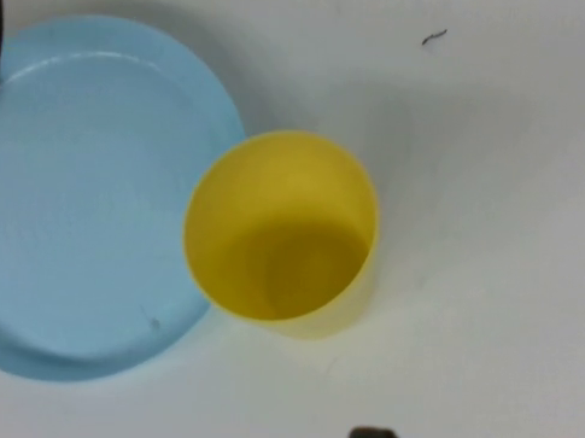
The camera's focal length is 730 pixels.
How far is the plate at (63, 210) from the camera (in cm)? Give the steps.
Physical span ≈ 19.9 cm
Edges: (8, 372), (173, 40)
Span in pixels = √((173 − 8)² + (372 − 40)²) = 371 px
Depth = focal length × physical span / span in pixels = 730 × 19.9 / 371 = 39.2 cm
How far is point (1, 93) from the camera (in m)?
0.436
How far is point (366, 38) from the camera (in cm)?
37.9
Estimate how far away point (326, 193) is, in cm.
32.7
